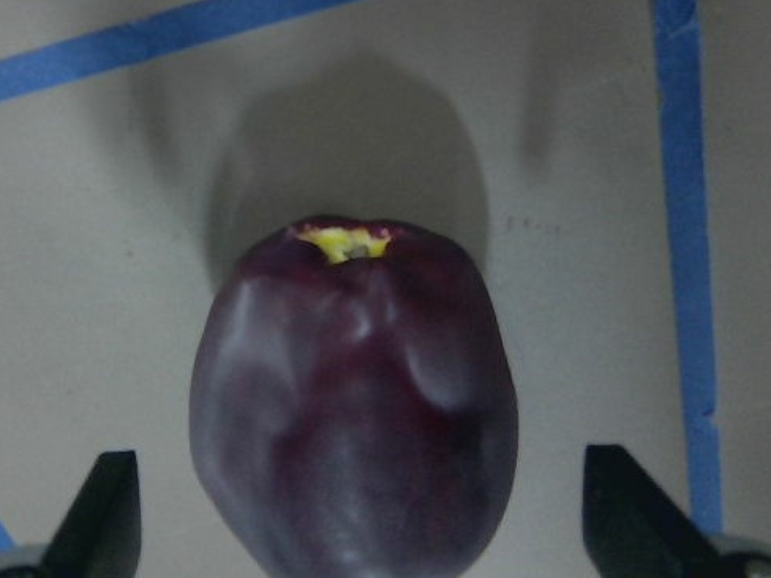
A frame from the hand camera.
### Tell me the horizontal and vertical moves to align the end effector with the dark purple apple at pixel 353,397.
0.2 centimetres left, 2.0 centimetres up

